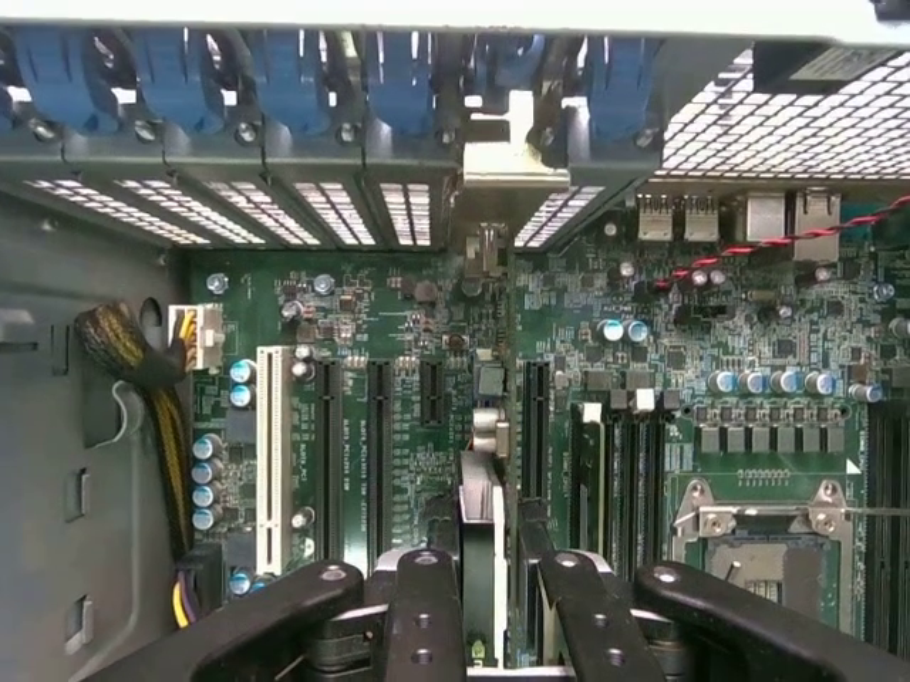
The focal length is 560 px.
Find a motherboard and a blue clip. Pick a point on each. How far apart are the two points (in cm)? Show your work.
Motherboard: at (684, 418), depth ≈ 22.7 cm
Blue clip: at (175, 70), depth ≈ 9.8 cm
Offset across the image ≈ 16.3 cm
Depth offset = 22.7 − 9.8 = 12.9 cm
Total distance = √(offset across the image² + depth offset²) = √(16.3² + 12.9²) = 20.8 cm
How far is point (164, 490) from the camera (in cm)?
21.2
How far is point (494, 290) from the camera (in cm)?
22.4
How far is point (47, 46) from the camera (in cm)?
9.5
